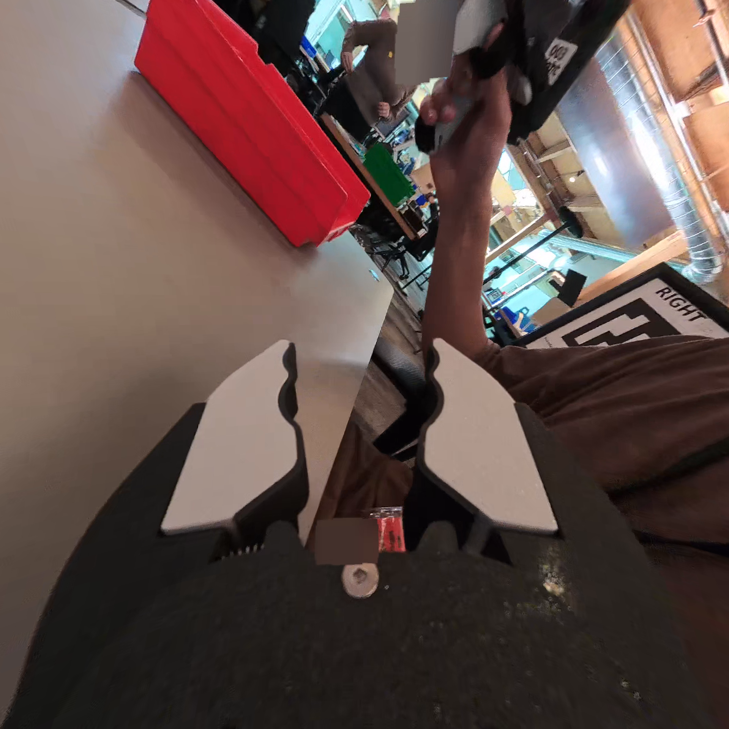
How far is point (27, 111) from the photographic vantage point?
0.689 feet

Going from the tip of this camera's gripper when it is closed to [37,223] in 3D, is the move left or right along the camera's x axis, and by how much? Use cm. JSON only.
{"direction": "left", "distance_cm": 18.5}

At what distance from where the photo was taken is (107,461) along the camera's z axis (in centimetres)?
14.0

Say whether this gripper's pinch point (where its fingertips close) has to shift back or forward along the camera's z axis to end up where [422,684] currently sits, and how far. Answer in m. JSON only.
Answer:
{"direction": "back", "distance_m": 0.104}

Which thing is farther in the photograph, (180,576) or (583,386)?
(583,386)

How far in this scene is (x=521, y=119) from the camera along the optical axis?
0.327 m

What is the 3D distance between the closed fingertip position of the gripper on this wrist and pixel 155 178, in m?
0.282

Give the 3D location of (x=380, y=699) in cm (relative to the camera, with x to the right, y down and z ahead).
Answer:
(0.2, 4.1, 3.8)

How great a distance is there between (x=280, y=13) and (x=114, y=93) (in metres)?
3.134

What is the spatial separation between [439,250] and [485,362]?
165 millimetres

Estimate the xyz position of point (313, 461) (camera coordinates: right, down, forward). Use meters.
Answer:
(-0.040, 0.075, 0.239)

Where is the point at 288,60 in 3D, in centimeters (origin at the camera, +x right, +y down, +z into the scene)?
(-57.3, -230.3, 231.4)

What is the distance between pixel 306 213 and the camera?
398mm

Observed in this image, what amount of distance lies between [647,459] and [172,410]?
14.29 inches

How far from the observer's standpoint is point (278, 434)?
8.0 cm

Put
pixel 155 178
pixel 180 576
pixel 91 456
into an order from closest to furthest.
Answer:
pixel 180 576 < pixel 91 456 < pixel 155 178

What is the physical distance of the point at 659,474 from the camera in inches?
9.82

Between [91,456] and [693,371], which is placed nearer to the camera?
[91,456]

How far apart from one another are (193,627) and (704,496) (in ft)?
1.120

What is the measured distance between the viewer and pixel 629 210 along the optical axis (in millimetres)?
3627

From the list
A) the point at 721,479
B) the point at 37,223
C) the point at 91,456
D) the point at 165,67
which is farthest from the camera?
the point at 165,67

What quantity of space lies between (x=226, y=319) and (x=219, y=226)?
0.432ft

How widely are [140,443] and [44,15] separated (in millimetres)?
425

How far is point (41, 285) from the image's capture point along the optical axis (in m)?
0.158

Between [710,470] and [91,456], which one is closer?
[91,456]

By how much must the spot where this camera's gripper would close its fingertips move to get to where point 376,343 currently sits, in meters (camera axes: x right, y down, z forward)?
(0.020, -0.024, 0.340)

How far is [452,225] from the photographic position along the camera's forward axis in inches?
13.69
